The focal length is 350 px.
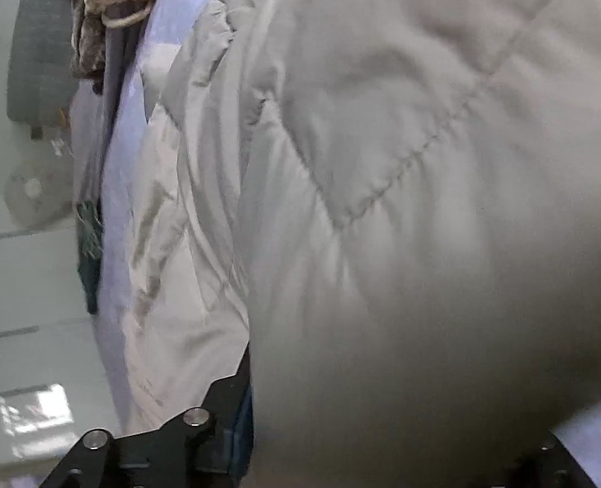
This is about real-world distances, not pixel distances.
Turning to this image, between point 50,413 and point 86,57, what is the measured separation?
197.5cm

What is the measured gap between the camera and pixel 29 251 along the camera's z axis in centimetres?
184.4

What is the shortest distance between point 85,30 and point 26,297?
77.38 inches

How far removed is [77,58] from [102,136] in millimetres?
236

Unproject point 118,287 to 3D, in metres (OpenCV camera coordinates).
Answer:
(-0.422, 0.096, 0.712)

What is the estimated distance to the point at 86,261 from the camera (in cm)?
91.2

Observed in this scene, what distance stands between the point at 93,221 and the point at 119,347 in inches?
14.62

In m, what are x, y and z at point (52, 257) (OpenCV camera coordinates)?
(-1.714, 0.072, 1.928)

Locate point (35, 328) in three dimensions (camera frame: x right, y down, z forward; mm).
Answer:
(-1693, 504, 1656)

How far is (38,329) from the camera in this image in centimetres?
166.6

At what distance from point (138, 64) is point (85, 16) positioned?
18.7 cm

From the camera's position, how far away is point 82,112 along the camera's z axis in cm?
115.9

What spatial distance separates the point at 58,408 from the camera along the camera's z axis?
151.4cm

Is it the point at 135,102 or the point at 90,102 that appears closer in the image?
the point at 135,102

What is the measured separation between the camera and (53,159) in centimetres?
171.6

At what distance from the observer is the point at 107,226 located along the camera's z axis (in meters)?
0.786

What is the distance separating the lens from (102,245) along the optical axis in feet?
2.791

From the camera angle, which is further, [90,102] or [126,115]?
[90,102]

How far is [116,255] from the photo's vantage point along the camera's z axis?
70.0cm

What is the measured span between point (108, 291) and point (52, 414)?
57.92 inches
